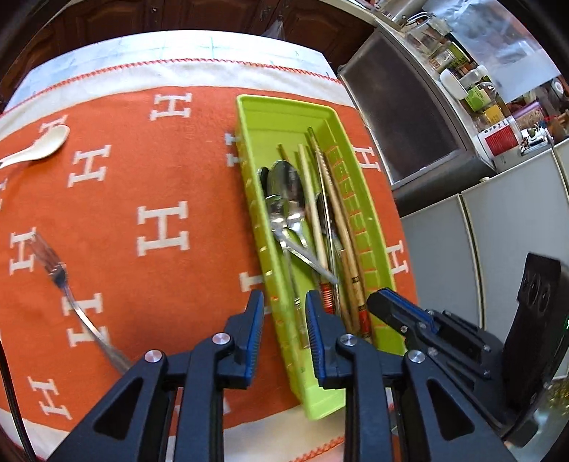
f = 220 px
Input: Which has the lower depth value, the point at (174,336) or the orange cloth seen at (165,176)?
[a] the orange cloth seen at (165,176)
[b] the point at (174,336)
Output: b
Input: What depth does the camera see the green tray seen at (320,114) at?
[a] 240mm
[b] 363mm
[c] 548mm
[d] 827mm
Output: a
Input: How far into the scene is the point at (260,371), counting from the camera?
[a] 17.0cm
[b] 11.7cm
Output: a
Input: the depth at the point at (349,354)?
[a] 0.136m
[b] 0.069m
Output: b
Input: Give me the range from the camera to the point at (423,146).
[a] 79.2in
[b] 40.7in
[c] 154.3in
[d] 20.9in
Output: d
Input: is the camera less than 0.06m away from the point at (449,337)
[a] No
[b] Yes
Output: a
